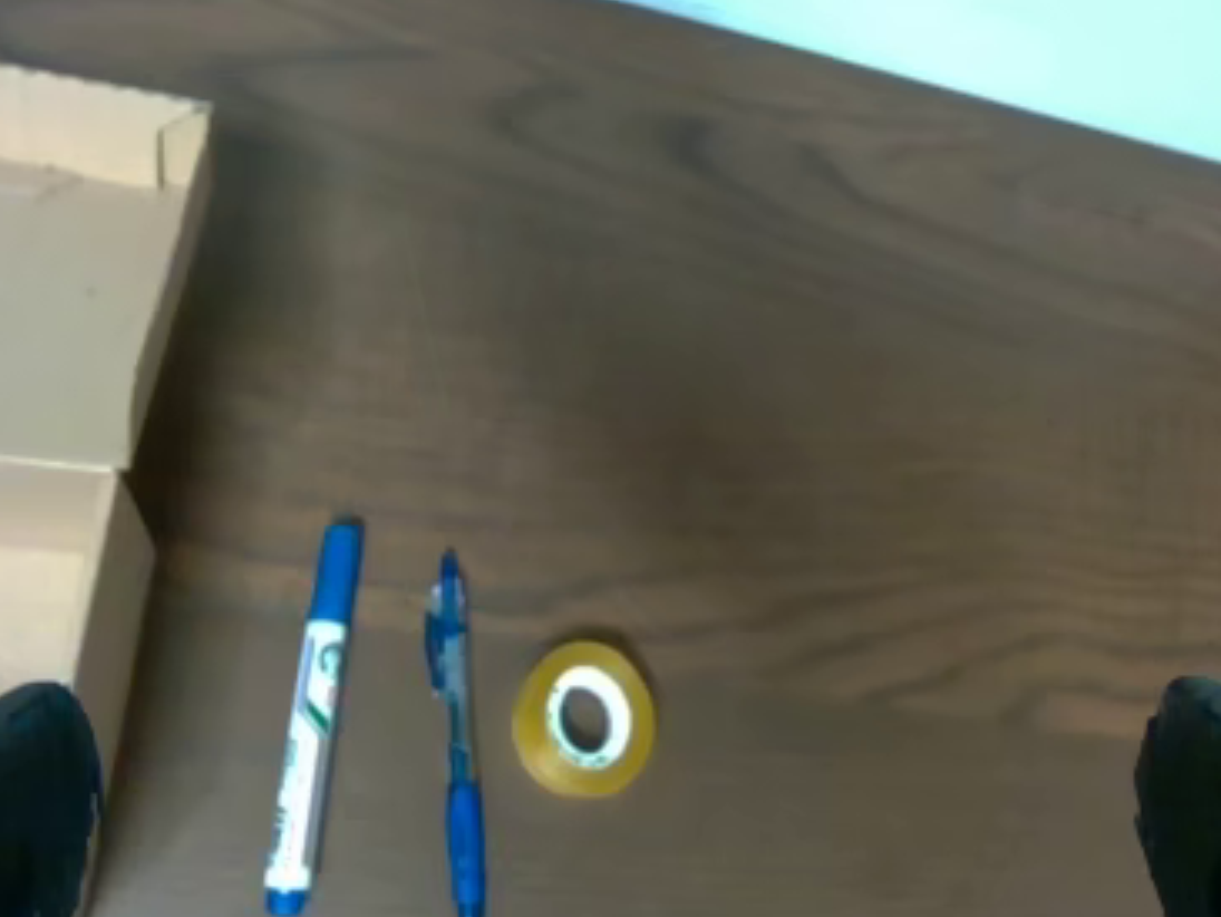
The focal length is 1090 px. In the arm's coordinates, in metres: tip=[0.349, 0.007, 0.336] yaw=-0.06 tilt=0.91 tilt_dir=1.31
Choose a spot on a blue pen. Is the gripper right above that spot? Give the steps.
Blue pen: pixel (309, 734)
Where the gripper would land: (382, 873)
Offset right in the picture ≈ -0.031 m
Offset up in the picture ≈ 0.046 m
Picture right, in the arm's axes = (cos(yaw), sin(yaw)) = (cos(-0.06), sin(-0.06)) = (0.998, -0.060)
Picture up, in the arm's axes = (-sin(yaw), cos(yaw)) = (0.060, 0.998)
Move = offset right × picture right + offset up × picture up = -0.031 × (0.998, -0.060) + 0.046 × (0.060, 0.998) = (-0.028, 0.048) m
Target = tip + move = (0.349, 0.007) + (-0.028, 0.048) = (0.321, 0.055) m
Distance to move = √((-0.028)² + 0.048²) = 0.056 m
Lined up (within 0.02 m)? 0.056 ≥ 0.02, so no
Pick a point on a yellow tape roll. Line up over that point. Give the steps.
Yellow tape roll: pixel (587, 768)
Where the gripper would land: (382, 873)
Offset right in the picture ≈ 0.073 m
Offset up in the picture ≈ 0.037 m
Picture right, in the arm's axes = (cos(yaw), sin(yaw)) = (cos(-0.06), sin(-0.06)) = (0.998, -0.060)
Picture up, in the arm's axes = (-sin(yaw), cos(yaw)) = (0.060, 0.998)
Move = offset right × picture right + offset up × picture up = 0.073 × (0.998, -0.060) + 0.037 × (0.060, 0.998) = (0.075, 0.033) m
Target = tip + move = (0.349, 0.007) + (0.075, 0.033) = (0.424, 0.040) m
Distance to move = √(0.075² + 0.033²) = 0.082 m
Lined up already (within 0.02 m)? 0.082 ≥ 0.02, so no
